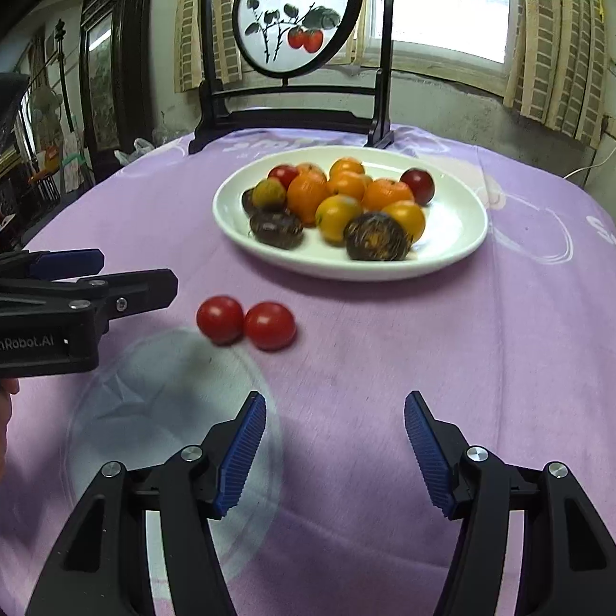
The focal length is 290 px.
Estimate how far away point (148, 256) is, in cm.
23.3
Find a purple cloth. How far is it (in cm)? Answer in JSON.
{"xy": [538, 345], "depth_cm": 17.4}
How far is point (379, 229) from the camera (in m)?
0.19
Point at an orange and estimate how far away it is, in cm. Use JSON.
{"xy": [383, 191], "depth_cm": 23.1}
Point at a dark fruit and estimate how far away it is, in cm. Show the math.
Location: (375, 236)
Opposite edges: (344, 236), (407, 236)
Span in the image = 407 - 344 = 63 px
Real span ≈ 4.3 cm
Distance = focal length · real span / span in the image = 290 · 4.3 / 63 = 19.8 cm
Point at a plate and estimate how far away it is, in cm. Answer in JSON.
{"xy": [457, 214], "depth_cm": 26.1}
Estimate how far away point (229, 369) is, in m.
0.17
